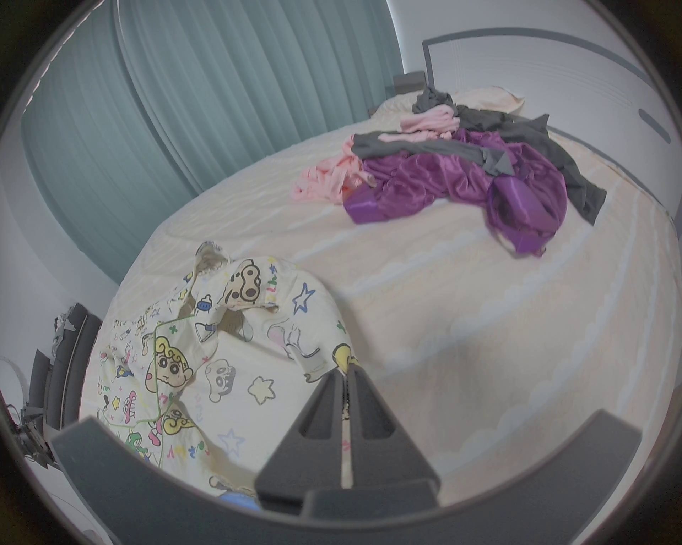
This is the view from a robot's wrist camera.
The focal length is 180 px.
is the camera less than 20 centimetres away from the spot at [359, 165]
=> no
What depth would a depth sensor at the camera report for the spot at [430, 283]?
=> 15.4 centimetres
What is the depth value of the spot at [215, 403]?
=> 11.8 centimetres
